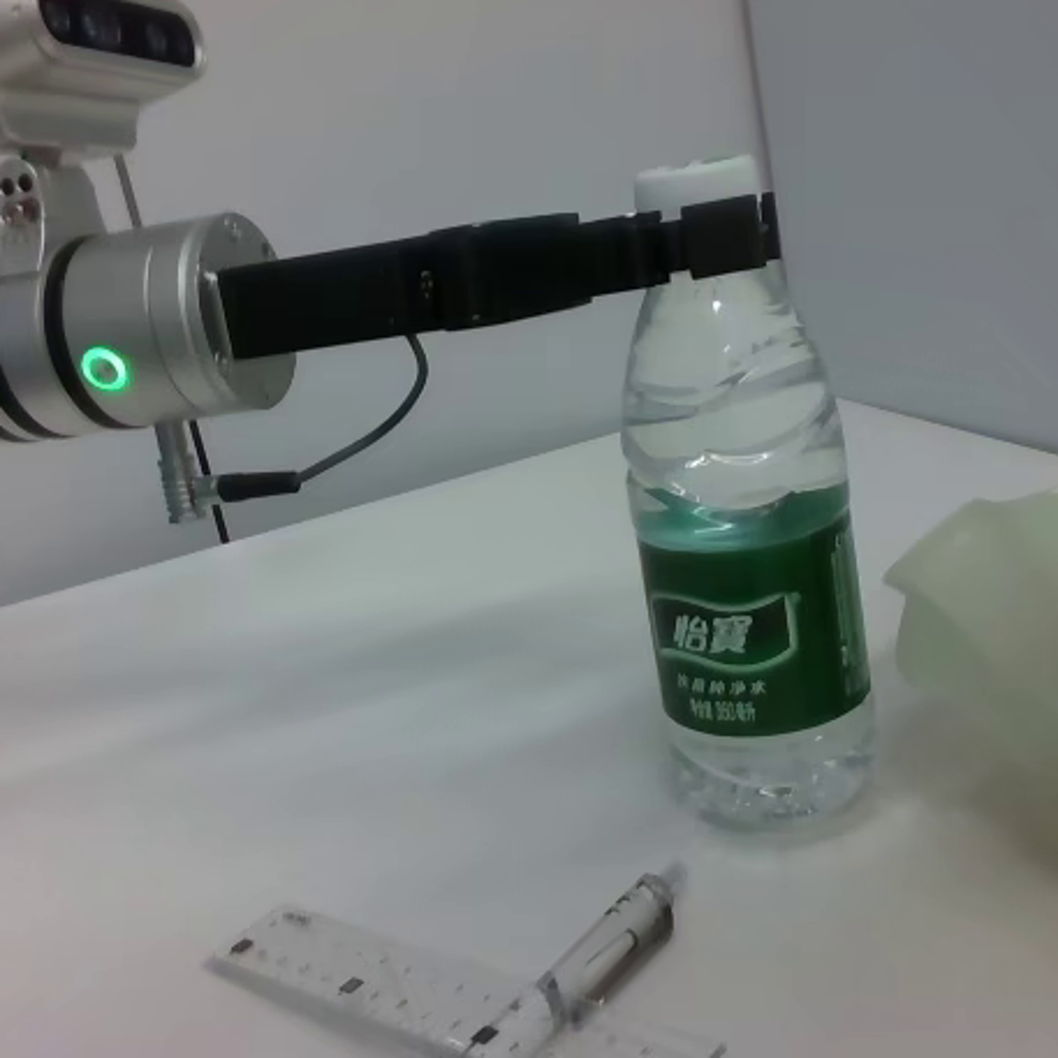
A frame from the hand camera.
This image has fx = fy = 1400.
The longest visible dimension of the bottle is 14.7 cm.
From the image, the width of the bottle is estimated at 5.5 cm.
